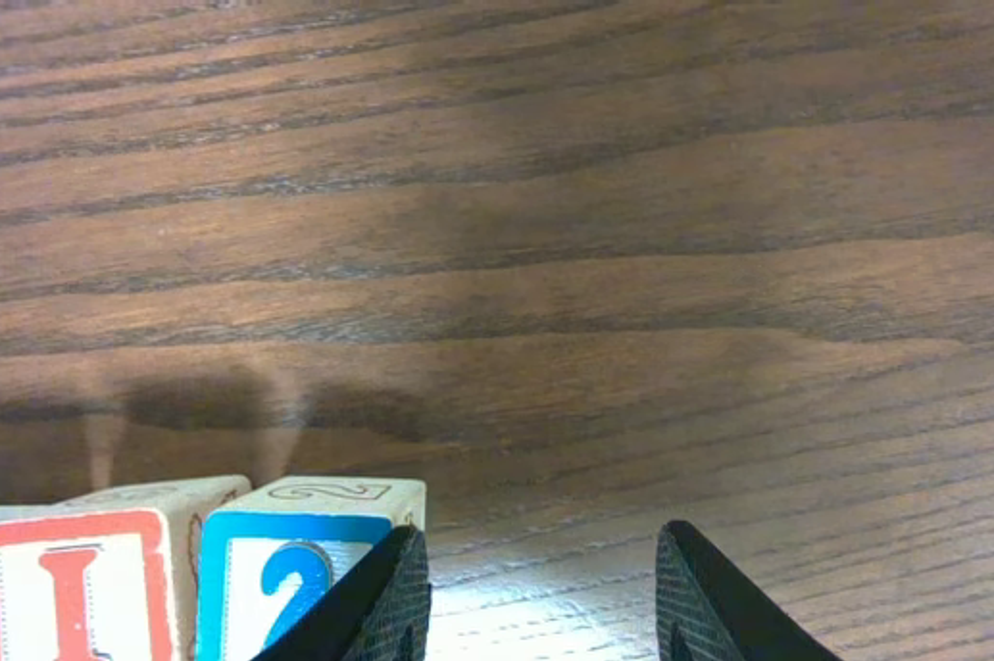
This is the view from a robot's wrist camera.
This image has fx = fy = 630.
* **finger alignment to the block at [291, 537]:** 3.6 cm left, then 0.6 cm up
